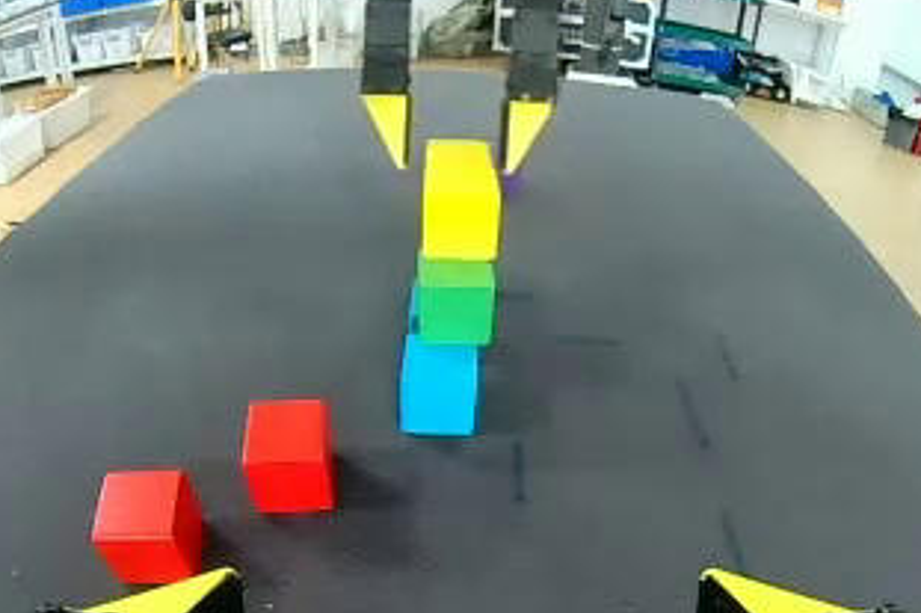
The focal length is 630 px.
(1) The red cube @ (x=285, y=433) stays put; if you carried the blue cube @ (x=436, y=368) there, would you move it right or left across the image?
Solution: left
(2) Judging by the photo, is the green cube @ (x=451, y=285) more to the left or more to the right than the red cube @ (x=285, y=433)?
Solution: right
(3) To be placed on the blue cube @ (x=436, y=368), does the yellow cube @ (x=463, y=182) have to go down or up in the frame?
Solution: down
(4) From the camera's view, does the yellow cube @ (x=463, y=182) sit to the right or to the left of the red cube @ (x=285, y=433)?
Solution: right
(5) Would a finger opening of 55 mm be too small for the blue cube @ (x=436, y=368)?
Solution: no
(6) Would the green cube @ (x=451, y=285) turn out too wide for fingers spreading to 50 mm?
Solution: no
